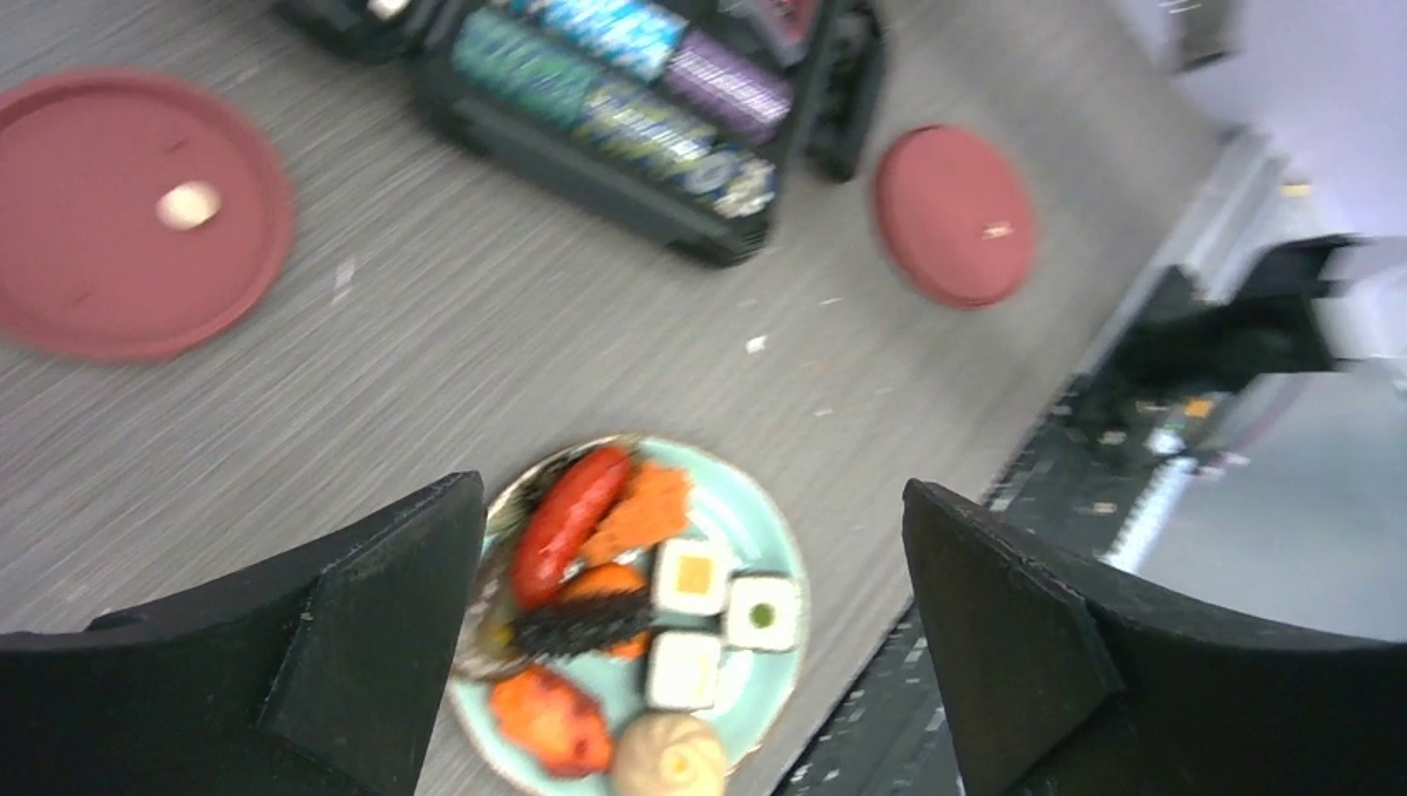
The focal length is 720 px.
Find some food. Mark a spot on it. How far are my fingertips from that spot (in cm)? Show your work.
Where the fingertips would meet: at (691, 488), depth ≈ 14.9 cm
Food: at (671, 758), depth ≈ 35.3 cm
Forward = object depth - fingertip depth = 35.3 - 14.9 = 20.4 cm
Right of the fingertips ≈ -1.3 cm
Down from the fingertips ≈ 15.8 cm
Total distance = √(forward² + right² + down²) = √(20.4² + (-1.3)² + 15.8²) = 25.8 cm
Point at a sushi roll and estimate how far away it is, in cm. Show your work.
Pixel: (764, 596)
Opposite edges: (725, 613), (800, 613)
Apparent size = 800 - 725 = 75 px
Actual size ≈ 4.2 cm
Depth = focal length × actual size / apparent size = 720 × 4.2 / 75 = 40.3 cm
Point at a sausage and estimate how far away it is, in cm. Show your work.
Pixel: (583, 493)
Opposite edges: (516, 601), (612, 444)
Apparent size = √((612 - 516)² + (601 - 444)²) = 184 px
Actual size ≈ 9.2 cm
Depth = focal length × actual size / apparent size = 720 × 9.2 / 184 = 36.0 cm
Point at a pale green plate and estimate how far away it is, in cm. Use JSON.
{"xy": [735, 514], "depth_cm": 41.9}
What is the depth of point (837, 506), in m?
0.463
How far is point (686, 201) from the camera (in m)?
0.404
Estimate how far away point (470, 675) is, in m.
0.343
